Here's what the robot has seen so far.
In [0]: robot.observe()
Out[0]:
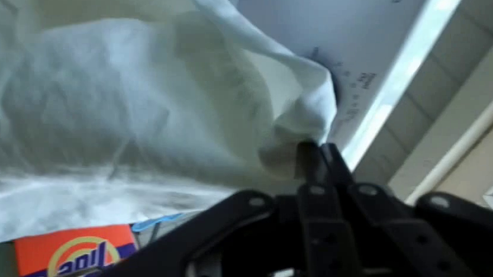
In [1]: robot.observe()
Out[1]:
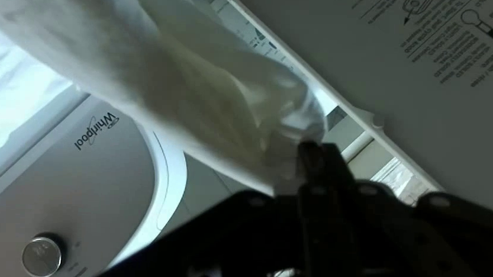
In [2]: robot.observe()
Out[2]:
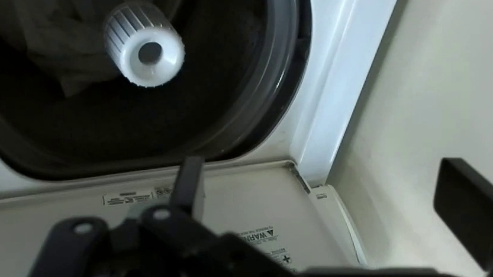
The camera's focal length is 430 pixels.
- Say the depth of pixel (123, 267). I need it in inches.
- About 4.4 inches.
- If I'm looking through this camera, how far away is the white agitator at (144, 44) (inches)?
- Estimated at 23.9 inches.
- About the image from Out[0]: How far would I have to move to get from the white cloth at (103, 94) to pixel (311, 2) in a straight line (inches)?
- About 10.5 inches, straight-line.
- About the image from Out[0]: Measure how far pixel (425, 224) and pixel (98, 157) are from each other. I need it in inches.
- They're about 5.1 inches apart.
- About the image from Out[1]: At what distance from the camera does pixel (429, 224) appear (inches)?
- The camera is 4.2 inches from pixel (429, 224).
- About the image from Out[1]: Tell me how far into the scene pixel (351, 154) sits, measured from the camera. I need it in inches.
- 30.7 inches, roughly.
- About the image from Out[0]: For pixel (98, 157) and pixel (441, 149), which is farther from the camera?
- The more distant is pixel (441, 149).
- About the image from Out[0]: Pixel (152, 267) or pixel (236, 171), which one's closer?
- Pixel (152, 267), it seems.
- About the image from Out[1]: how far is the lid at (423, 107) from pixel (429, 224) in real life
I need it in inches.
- Best guess: 14.0 inches.
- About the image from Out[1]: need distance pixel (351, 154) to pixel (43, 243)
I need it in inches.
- Close to 20.1 inches.
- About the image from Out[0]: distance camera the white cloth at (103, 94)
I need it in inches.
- Looks like 7.1 inches.
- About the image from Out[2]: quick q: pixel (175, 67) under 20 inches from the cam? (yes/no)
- no
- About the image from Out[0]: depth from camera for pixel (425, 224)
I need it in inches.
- 4.1 inches from the camera.
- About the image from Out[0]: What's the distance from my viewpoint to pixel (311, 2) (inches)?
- Roughly 15.6 inches from the viewpoint.
